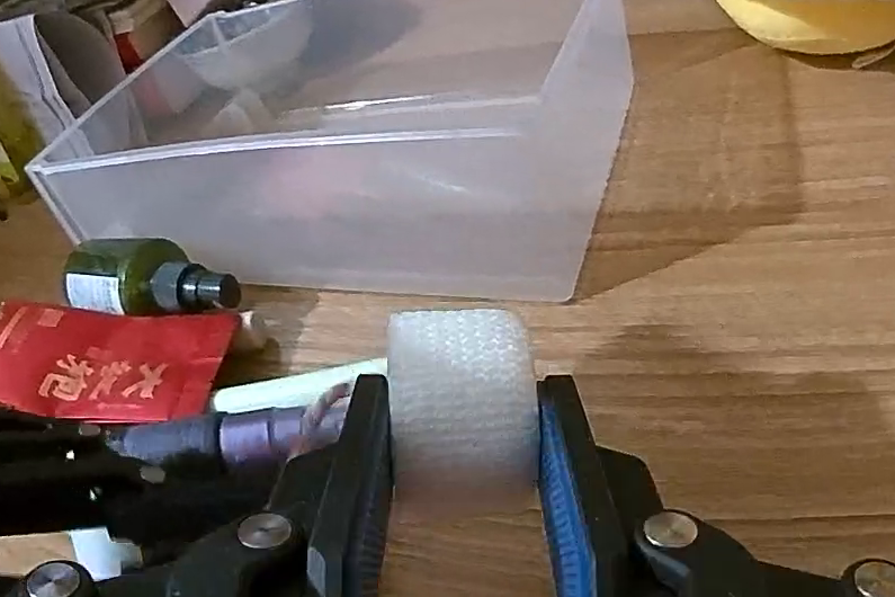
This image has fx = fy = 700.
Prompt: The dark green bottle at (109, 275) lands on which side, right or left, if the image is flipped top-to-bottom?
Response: Left

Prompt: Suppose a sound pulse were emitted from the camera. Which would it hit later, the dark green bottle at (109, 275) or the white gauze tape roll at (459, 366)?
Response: The dark green bottle

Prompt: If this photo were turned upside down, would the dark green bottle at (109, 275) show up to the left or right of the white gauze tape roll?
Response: Right

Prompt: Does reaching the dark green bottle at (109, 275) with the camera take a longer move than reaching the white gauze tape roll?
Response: Yes

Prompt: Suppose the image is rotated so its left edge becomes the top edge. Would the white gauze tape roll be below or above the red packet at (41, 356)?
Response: Below

